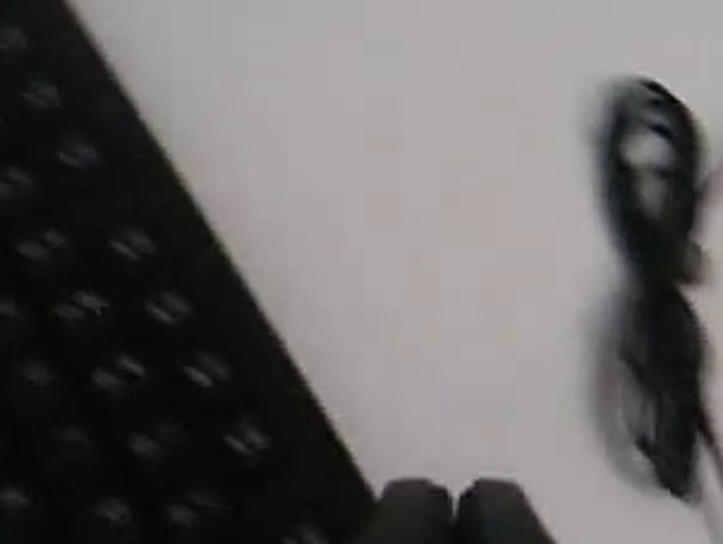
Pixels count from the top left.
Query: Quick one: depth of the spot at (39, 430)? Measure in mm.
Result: 294 millimetres
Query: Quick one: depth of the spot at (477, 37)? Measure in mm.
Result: 352 millimetres
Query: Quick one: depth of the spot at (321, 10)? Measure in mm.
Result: 355 millimetres
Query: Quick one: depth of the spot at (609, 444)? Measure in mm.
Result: 313 millimetres
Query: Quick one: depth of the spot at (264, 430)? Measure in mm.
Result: 295 millimetres
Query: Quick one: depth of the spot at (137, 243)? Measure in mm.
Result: 309 millimetres
